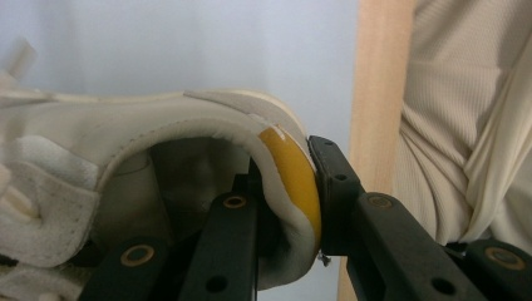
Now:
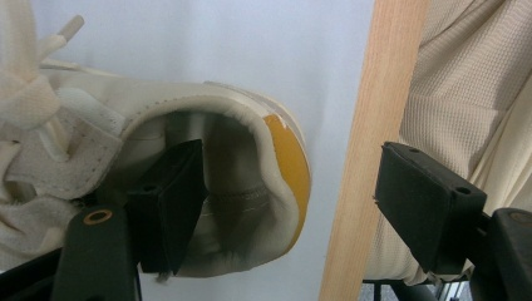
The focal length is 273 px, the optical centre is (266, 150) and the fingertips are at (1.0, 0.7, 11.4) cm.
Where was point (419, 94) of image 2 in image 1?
[422, 61]
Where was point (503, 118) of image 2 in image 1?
[508, 76]
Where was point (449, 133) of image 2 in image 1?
[454, 96]
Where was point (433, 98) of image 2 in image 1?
[435, 63]
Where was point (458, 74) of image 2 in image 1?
[459, 36]
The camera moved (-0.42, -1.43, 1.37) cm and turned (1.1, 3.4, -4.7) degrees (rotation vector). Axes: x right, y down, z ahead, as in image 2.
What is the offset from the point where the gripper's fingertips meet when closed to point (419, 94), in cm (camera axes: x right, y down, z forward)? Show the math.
Match in image 1: (422, 61)
Lens distortion: small
With the camera's turn undone = (422, 61) rotated by (-1.1, -3.4, 4.7) degrees = (407, 81)
Shift in y = 81 - 94 = -13 px
Pixels from centre = 81 - 150 = -69 px
Depth = (focal length * move down - pixels from centre * move ahead) / shift = (273 * (-1.43) - (-69) * 1.37) / (-13) = (-390.39 - (-94.53)) / (-13) = -295.86 / (-13) = 22.8 cm
Right of the camera = (x - centre x) * depth / focal length = (419 - 266) * 22.8 / 273 = 12.8 cm
Down from the camera = (y - centre y) * depth / focal length = (94 - 150) * 22.8 / 273 = -4.7 cm
From the fingertips = (right, down, depth) - fingertips = (12.8, -4.7, 22.8) - (1.0, 0.7, 11.4) = (11.8, -5.4, 11.4) cm
Between the fingers? no
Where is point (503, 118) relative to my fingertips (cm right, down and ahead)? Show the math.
Match in image 1: (508, 76)
Lens distortion: small
With the camera's turn undone = (508, 76) rotated by (-1.1, -3.4, 4.7) degrees = (484, 103)
Shift in x = 484 - 503 = -19 px
Pixels from centre = 484 - 266 = 218 px
Depth = (focal length * move right - pixels from centre * move ahead) / shift = (273 * (-0.42) - 218 * 1.37) / (-19) = (-114.66 - 298.66) / (-19) = -413.32 / (-19) = 21.8 cm
Right of the camera ~ 19.2 cm
Down from the camera ~ -2.6 cm
From the fingertips = (right, down, depth) - fingertips = (19.2, -2.6, 21.8) - (1.0, 0.7, 11.4) = (18.2, -3.3, 10.4) cm
Between the fingers? no
